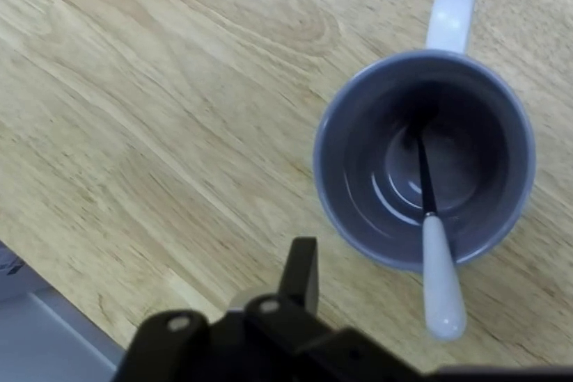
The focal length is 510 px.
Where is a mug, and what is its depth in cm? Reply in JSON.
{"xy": [345, 173], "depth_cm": 22.7}
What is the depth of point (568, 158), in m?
0.303
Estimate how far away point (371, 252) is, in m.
0.198
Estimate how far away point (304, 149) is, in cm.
33.1
